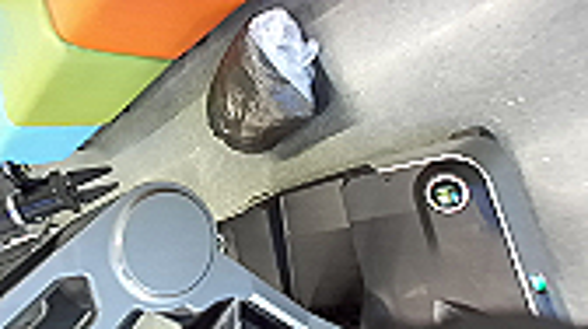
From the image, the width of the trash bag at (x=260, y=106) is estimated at 25 cm.
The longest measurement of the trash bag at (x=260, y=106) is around 36 cm.
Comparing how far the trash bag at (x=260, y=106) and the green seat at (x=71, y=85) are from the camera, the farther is the green seat.
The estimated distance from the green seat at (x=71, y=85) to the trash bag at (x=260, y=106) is 68 cm.
